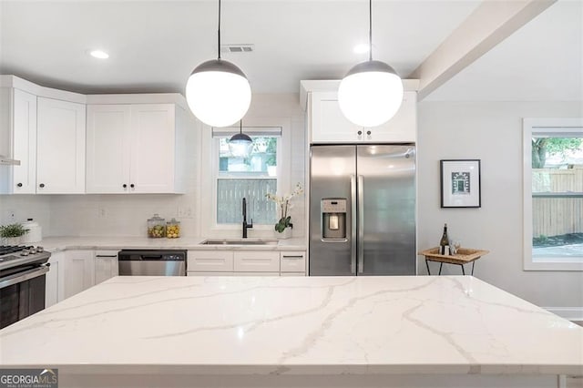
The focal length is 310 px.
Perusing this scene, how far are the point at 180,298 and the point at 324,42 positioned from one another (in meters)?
1.96

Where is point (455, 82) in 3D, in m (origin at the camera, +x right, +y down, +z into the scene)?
(1.62, -1.10, 3.01)

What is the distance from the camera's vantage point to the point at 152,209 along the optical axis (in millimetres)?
3422

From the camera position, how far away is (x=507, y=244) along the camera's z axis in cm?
334

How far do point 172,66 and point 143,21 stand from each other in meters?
0.69

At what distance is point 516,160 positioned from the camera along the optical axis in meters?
3.34

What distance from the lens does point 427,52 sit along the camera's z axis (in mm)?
2408

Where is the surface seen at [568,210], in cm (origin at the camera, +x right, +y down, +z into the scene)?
(310, 19, 341)

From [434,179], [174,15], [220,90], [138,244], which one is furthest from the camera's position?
[434,179]

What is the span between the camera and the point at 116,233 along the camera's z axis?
11.2 ft

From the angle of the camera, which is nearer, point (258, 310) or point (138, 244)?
point (258, 310)

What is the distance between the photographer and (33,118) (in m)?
2.78

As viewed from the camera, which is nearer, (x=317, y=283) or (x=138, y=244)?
(x=317, y=283)

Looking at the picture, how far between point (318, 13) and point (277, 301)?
67.1 inches

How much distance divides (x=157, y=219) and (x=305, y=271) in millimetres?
1734

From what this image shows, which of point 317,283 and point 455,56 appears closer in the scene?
point 317,283

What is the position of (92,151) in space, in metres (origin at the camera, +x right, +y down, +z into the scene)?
(-2.01, -0.43, 3.09)

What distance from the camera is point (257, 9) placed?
6.13ft

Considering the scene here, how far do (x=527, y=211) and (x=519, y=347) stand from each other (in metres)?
3.09

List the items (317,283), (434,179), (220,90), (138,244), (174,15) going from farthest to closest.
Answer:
(434,179) > (138,244) > (174,15) > (317,283) > (220,90)

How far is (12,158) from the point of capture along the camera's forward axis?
8.57 ft

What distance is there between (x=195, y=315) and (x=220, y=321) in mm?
120

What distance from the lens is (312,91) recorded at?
2.77 m
